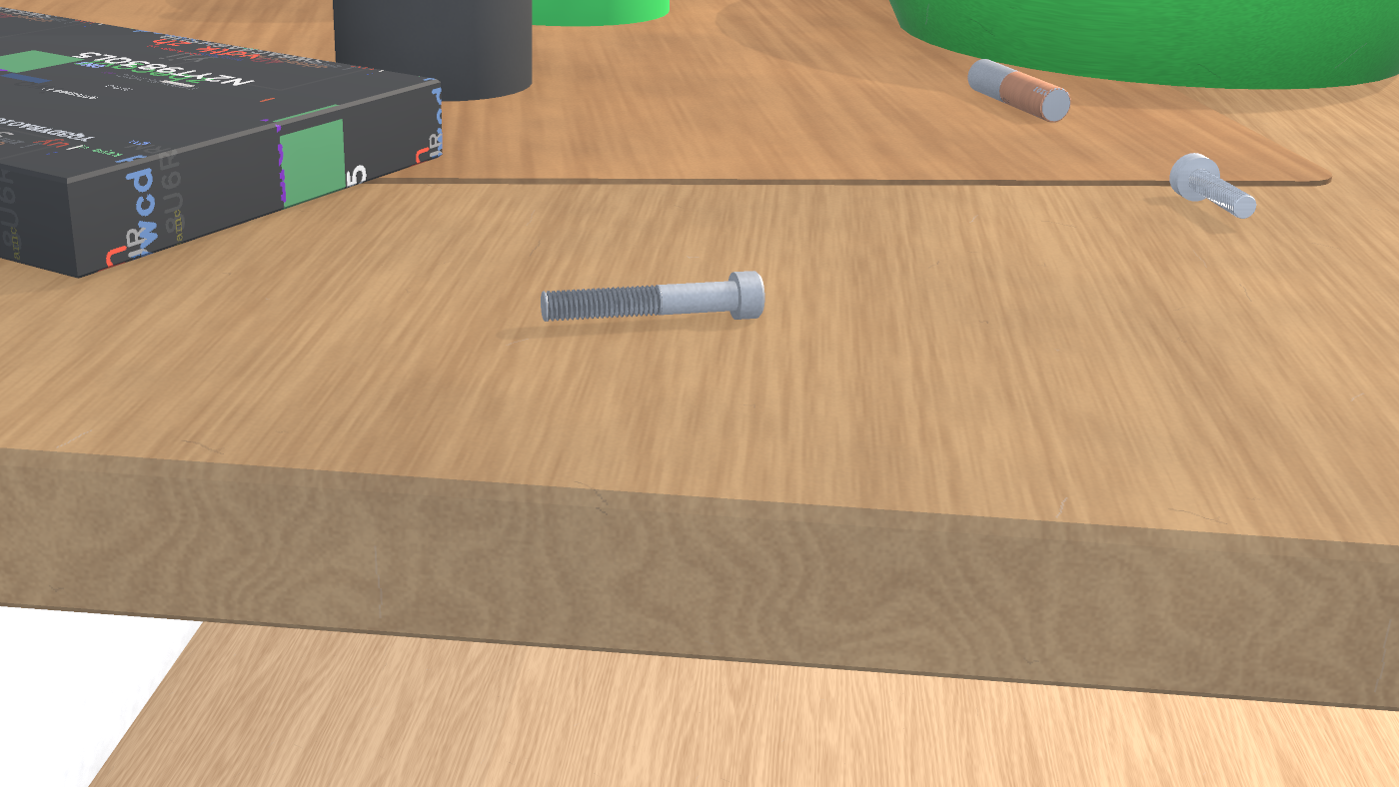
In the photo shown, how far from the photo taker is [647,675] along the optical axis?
1.720 meters

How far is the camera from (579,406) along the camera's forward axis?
26.6 centimetres

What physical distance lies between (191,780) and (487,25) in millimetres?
1239

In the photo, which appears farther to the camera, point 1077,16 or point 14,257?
point 1077,16

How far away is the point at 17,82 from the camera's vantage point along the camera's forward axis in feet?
1.230

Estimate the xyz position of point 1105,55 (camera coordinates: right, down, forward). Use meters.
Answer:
(0.136, -0.113, 0.529)

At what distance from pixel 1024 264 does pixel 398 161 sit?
0.155 metres

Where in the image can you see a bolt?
(1207,184)

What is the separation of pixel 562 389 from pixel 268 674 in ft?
4.971

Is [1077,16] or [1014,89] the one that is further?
[1077,16]

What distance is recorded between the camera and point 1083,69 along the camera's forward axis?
536mm

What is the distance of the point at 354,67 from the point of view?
406 mm

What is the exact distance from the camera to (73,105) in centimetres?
35.6

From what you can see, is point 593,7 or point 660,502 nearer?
point 660,502

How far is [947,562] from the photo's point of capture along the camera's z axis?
23.6 centimetres

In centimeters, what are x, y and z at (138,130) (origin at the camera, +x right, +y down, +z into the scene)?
(-12.0, -5.6, 33.8)

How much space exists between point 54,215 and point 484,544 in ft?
0.417

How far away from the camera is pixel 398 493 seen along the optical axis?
0.239 m
